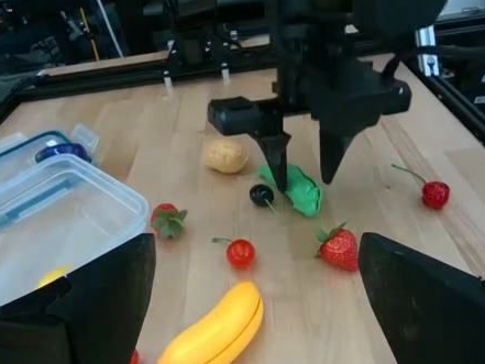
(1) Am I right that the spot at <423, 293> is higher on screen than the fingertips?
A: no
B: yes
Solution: A
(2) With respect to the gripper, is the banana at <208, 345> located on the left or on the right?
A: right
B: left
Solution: B
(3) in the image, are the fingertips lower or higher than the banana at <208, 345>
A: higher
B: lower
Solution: A
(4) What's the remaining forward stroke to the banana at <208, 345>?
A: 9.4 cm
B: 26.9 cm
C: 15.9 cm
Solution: A
